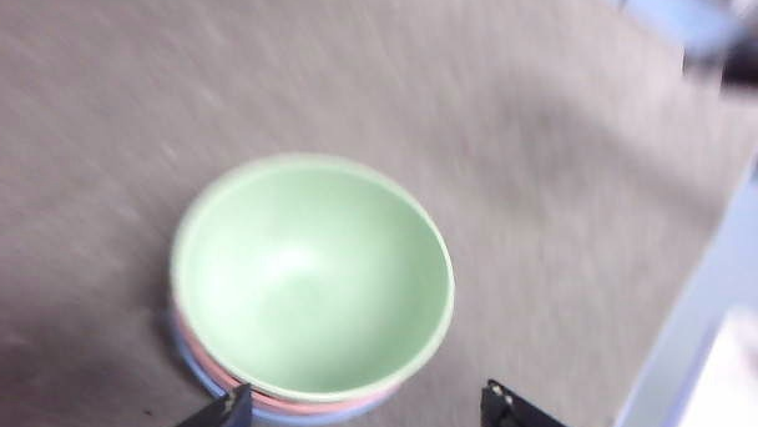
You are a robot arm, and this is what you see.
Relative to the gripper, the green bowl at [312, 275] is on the left.
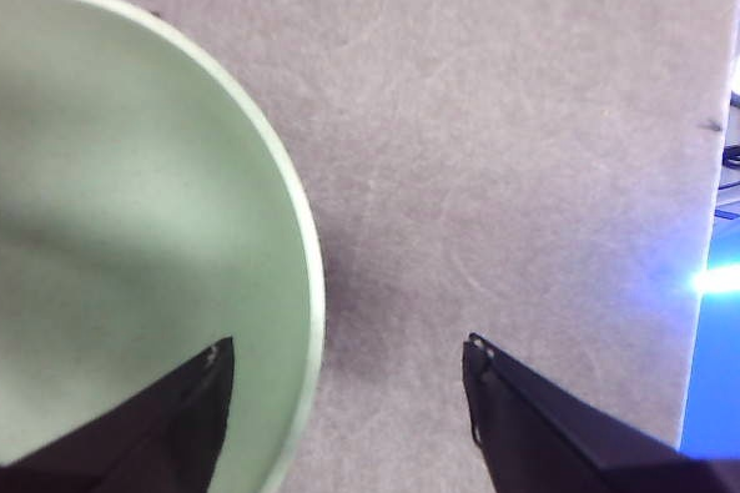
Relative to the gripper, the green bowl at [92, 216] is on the left.
